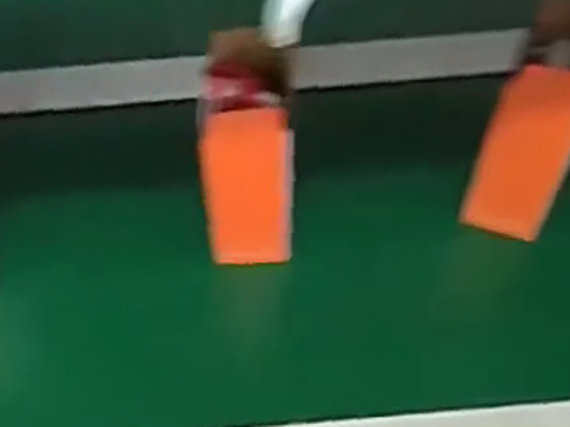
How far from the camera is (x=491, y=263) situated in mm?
859

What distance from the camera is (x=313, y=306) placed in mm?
874

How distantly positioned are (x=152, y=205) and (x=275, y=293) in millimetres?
141

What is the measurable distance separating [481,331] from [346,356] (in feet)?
0.400

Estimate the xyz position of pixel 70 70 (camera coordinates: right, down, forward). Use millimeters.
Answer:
(-191, -128, 860)

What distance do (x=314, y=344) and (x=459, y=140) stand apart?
8.65 inches

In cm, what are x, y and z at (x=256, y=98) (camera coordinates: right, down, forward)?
(-1.8, -7.4, 62.7)

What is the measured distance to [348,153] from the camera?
2.806 ft

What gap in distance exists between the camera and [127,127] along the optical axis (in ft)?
2.901

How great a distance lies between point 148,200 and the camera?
89.8cm

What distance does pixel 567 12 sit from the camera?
2.156ft

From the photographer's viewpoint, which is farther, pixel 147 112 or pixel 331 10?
pixel 331 10

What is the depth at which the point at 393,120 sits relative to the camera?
842 mm

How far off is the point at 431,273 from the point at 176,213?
0.776 feet

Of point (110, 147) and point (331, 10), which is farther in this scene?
point (331, 10)

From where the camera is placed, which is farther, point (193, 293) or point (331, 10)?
point (331, 10)

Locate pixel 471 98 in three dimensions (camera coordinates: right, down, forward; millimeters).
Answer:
(154, -95, 819)

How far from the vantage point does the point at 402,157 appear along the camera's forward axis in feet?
2.771

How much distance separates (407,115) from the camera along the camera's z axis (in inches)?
32.98

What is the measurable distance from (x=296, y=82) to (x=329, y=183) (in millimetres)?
94
